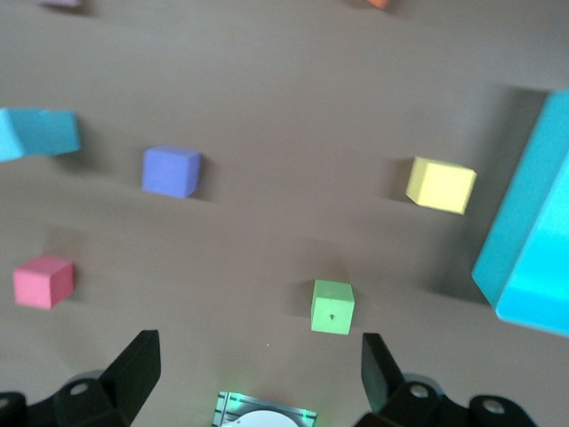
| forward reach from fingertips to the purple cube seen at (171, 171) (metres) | 0.330 |
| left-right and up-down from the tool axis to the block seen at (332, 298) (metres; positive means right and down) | (0.087, 0.115) |
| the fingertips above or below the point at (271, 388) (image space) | above |
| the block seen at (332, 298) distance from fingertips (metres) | 0.393 |
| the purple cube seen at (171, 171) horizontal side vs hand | left |
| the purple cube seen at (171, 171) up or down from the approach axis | up |
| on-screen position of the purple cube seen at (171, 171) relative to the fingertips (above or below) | above |
